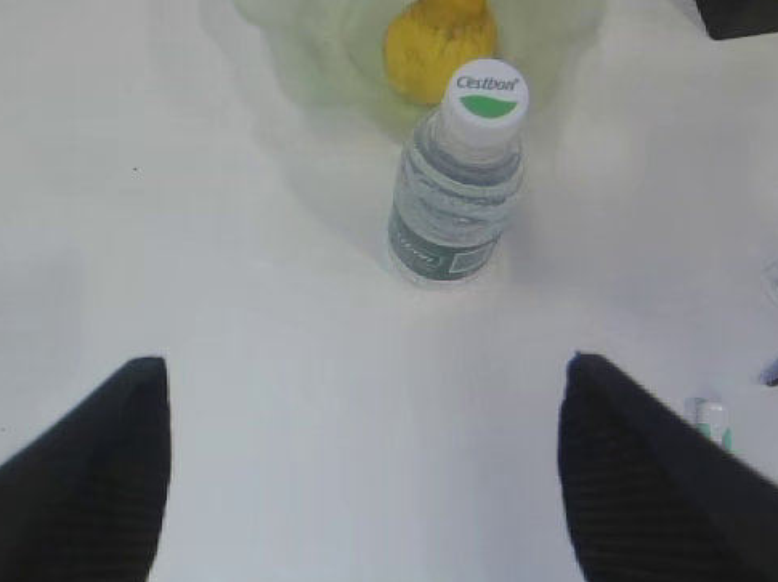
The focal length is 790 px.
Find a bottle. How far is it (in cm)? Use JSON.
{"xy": [457, 181], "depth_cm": 33.1}
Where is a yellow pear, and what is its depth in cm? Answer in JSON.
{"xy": [443, 31], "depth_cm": 44.4}
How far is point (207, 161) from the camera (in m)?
0.484
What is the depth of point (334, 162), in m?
0.484
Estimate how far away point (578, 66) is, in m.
0.512
